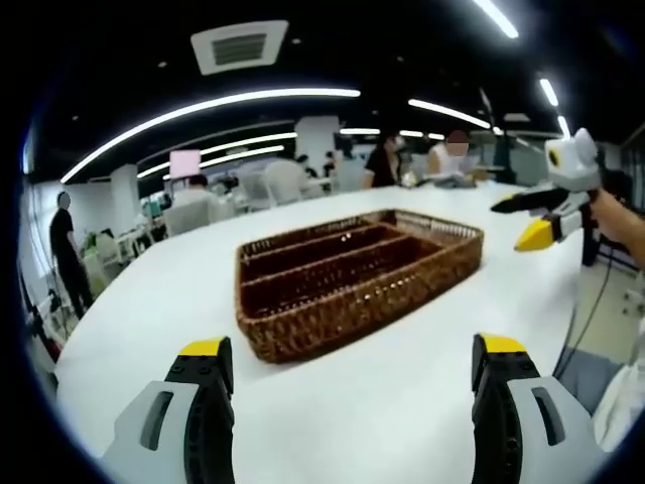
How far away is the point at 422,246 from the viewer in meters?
0.302

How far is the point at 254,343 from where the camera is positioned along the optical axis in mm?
171

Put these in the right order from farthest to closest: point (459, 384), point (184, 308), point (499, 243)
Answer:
point (499, 243), point (184, 308), point (459, 384)

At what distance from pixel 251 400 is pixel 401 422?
0.120 meters

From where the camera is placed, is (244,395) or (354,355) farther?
(354,355)

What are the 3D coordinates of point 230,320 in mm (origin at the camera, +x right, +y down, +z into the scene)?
(-143, 95, 242)

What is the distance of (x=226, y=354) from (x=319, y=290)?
0.199m

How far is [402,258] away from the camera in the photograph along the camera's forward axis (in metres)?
0.328

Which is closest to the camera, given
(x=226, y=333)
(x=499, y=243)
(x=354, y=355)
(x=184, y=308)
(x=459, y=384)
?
(x=459, y=384)

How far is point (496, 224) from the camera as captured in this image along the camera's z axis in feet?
1.519

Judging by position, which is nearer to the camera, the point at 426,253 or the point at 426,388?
the point at 426,388

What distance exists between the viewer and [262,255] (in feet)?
1.065

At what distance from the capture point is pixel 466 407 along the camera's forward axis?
0.342 feet

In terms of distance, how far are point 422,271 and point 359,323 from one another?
94 millimetres

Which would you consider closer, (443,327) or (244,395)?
(244,395)

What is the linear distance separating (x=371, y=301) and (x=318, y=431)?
0.436 feet

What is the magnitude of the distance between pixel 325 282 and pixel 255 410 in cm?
18.9

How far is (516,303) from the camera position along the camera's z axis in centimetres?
19.2

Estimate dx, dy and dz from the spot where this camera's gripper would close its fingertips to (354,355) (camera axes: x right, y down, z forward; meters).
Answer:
(0.016, 0.048, 0.054)

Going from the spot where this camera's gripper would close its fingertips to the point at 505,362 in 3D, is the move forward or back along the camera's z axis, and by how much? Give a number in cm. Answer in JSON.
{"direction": "back", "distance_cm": 6.6}

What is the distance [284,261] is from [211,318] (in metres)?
0.150

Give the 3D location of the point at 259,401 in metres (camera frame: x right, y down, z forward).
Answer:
(-0.066, 0.127, 0.133)

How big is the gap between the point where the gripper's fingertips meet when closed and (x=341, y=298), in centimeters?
6.8

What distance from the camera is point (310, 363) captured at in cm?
17.4

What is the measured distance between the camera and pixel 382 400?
5.12 inches

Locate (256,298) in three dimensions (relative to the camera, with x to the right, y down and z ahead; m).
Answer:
(-0.105, 0.064, 0.250)

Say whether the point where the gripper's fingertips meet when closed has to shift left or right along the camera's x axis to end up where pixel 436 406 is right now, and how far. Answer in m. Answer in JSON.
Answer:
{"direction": "right", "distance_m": 0.075}
